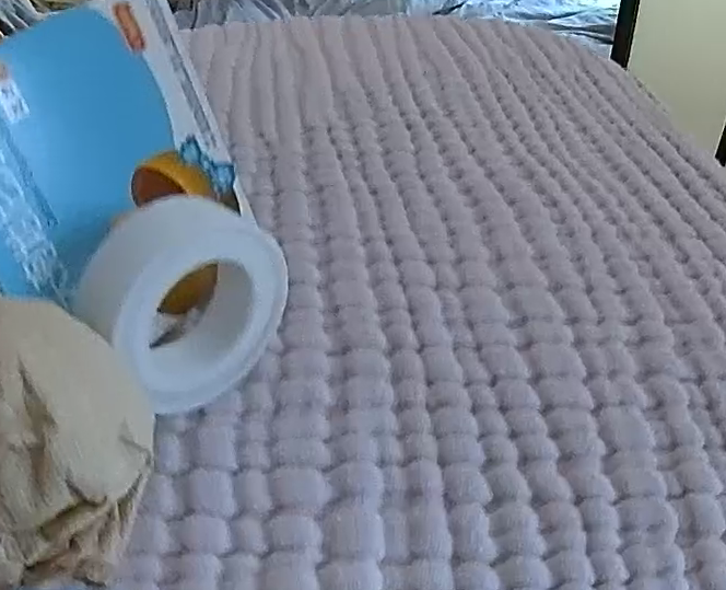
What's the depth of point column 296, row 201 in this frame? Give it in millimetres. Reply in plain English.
The range from the camera to point column 296, row 201 is 241 mm.
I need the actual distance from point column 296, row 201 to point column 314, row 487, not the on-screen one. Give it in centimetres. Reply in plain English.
Point column 296, row 201 and point column 314, row 487 sit about 11.9 cm from each other.
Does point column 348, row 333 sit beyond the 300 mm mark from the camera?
no
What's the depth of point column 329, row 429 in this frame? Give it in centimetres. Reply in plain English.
The estimated depth of point column 329, row 429 from the camera is 16.4 cm.
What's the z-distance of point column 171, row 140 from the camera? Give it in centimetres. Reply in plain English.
Point column 171, row 140 lies at roughly 18.1 cm from the camera.
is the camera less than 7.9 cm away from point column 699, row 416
no
